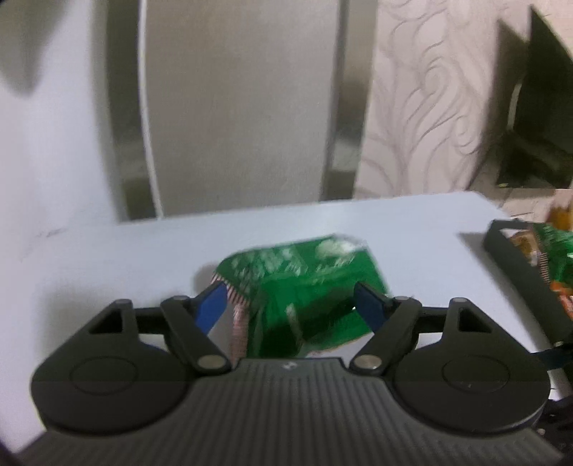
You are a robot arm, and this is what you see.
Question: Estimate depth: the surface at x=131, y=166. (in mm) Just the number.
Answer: 347

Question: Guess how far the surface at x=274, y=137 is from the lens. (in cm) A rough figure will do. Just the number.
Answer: 39

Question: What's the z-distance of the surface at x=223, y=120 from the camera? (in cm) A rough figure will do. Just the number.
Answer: 36

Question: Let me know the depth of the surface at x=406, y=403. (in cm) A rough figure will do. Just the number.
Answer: 4

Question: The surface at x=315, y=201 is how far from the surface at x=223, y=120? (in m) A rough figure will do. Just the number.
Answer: 0.21

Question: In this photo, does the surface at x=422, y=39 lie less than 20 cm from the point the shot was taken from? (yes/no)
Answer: no

